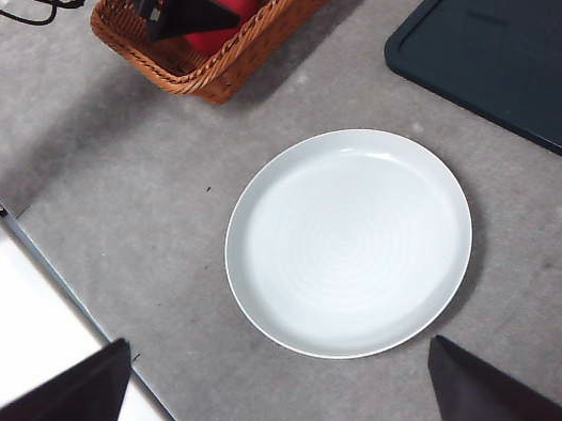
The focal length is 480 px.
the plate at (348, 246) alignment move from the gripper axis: right: 5.3cm and down: 6.9cm
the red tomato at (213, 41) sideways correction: left: 6.4cm
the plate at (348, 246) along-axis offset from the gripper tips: 24.0cm
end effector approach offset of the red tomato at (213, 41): 39.8cm
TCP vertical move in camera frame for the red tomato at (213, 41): up
